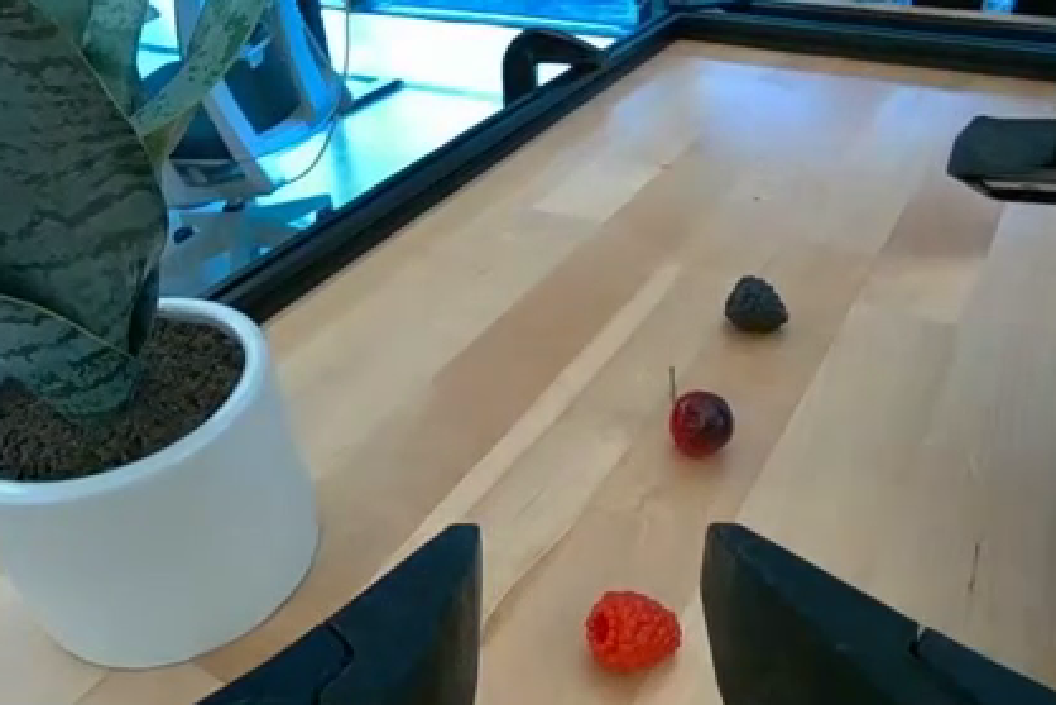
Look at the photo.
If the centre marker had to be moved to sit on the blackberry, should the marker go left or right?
Right.
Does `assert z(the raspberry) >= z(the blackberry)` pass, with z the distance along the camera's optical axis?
No.
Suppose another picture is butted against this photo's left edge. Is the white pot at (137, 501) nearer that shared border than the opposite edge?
Yes.
